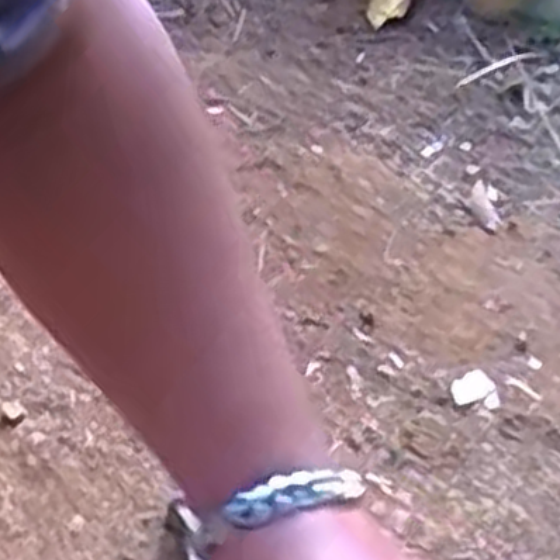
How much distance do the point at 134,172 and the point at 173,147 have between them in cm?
2.0

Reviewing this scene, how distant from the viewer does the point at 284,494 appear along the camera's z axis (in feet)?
1.302

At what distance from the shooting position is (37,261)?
0.407 metres

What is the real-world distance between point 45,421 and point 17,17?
402mm

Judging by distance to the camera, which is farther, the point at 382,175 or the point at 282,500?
the point at 382,175

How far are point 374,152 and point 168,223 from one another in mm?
541

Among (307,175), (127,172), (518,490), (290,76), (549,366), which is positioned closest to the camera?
(127,172)

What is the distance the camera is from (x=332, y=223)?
32.39 inches

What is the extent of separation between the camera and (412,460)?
660 millimetres

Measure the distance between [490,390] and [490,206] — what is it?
0.201 m

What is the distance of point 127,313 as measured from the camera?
1.335 ft

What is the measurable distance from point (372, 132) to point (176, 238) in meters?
0.567

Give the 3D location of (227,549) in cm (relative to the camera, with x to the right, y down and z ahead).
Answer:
(-1.9, 9.5, 39.3)

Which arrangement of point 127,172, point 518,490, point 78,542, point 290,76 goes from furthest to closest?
point 290,76
point 518,490
point 78,542
point 127,172

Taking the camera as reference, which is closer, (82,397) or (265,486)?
(265,486)

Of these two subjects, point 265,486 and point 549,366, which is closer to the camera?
point 265,486

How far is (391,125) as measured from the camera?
3.107 ft

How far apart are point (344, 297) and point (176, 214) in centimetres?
39.5

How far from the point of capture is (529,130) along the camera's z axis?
0.980m

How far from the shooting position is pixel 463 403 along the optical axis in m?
0.708

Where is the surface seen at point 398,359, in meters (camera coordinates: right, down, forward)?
(0.078, 0.052, 0.730)

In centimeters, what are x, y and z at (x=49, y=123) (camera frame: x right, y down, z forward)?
(-8.3, -5.6, 38.2)

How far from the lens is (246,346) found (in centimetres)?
39.5
